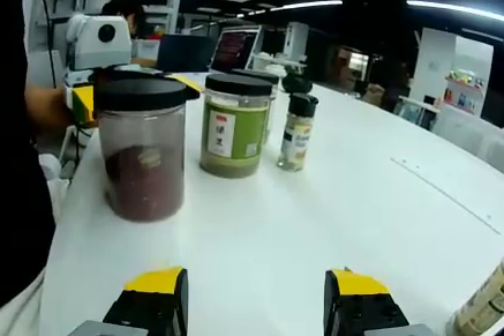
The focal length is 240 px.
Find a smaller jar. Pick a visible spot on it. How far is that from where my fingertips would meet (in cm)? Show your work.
Where the fingertips would meet: at (275, 256), depth ~ 12.8 cm
Smaller jar: at (235, 98), depth ~ 26.8 cm
Ahead = object depth - fingertip depth = 26.8 - 12.8 = 14.0 cm
Right of the fingertips ~ -3.3 cm
Down from the fingertips ~ -12.1 cm
Total distance = sqrt(ahead**2 + right**2 + down**2) = sqrt(14.0**2 + (-3.3)**2 + (-12.1)**2) = 18.8 cm
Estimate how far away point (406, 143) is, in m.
0.60
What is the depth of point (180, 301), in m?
0.08
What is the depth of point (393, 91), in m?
4.70
